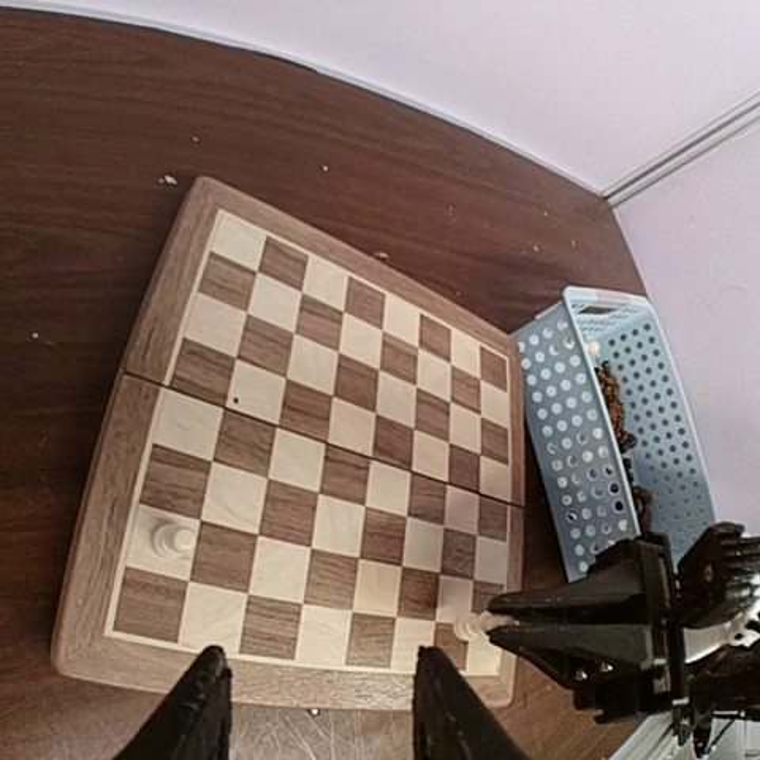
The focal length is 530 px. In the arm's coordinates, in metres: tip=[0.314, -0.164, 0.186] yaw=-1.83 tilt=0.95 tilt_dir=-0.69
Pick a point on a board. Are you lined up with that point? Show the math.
Board: at (312, 412)
Spot straight below the gripper: (148, 630)
Gap right in the picture: about 0.080 m
Gap up in the picture: about 0.120 m
Picture right, in the arm's axes = (cos(yaw), sin(yaw)) = (cos(-1.83), sin(-1.83)) = (-0.256, -0.967)
Picture up, in the arm's axes = (-sin(yaw), cos(yaw)) = (0.967, -0.256)
Move = gap right * picture right + gap up * picture up = 0.080 * (-0.256, -0.967) + 0.120 * (0.967, -0.256) = (0.096, -0.108) m
Target = tip + move = (0.314, -0.164) + (0.096, -0.108) = (0.410, -0.272) m
Length of the move = sqrt(0.096^2 + (-0.108)^2) = 0.144 m
Lined up (within 0.02 m)? 0.144 >= 0.02, so no
